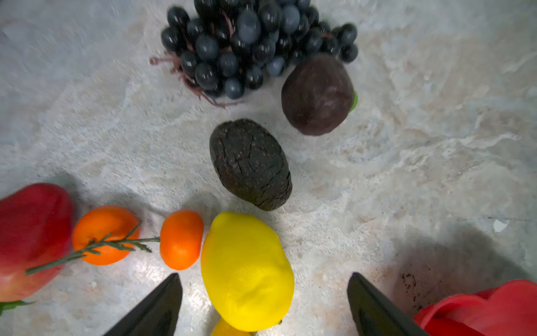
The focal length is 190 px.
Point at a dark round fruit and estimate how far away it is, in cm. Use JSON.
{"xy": [318, 94], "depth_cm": 14.4}
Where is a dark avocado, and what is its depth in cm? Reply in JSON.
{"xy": [249, 164], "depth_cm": 13.4}
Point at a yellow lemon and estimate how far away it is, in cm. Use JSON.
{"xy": [246, 270], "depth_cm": 12.7}
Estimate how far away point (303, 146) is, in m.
0.198
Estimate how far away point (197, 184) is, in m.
0.180
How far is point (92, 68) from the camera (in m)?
0.172
